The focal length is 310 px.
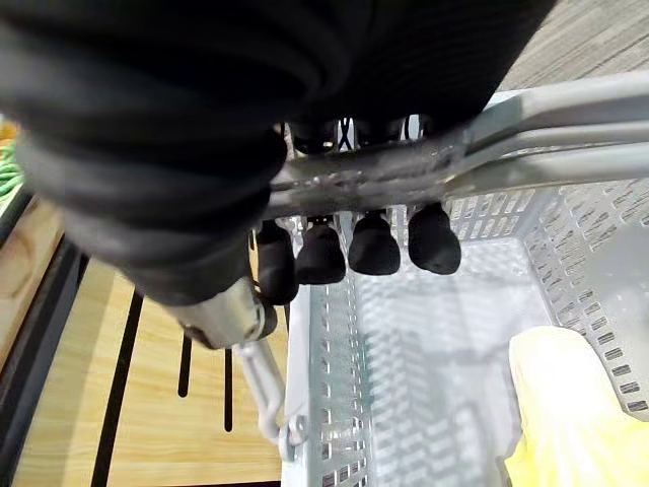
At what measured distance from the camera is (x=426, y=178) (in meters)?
0.094

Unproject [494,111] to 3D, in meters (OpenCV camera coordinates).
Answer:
(0.047, -0.038, 0.081)

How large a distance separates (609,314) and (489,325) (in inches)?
4.00

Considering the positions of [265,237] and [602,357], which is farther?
[602,357]

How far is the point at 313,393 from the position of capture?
0.631 ft

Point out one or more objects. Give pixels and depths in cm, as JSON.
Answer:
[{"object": "grey bar handle", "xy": [507, 163], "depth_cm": 8.9}]

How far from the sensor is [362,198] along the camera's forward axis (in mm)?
102

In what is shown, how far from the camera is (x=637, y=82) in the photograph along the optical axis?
7.3cm

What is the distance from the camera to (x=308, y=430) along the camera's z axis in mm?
178

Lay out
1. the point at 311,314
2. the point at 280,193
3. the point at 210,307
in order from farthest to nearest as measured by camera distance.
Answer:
the point at 311,314
the point at 280,193
the point at 210,307

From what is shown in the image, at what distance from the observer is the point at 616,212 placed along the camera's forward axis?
240 mm

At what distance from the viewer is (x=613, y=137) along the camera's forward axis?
8.2 cm

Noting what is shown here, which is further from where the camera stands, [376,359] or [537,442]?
[376,359]

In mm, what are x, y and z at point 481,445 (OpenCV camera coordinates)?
(155, 179, 288)

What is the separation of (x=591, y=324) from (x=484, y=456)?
0.514 ft

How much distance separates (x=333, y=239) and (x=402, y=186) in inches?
1.73

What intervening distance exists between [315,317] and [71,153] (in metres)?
0.193

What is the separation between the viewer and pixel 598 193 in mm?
252
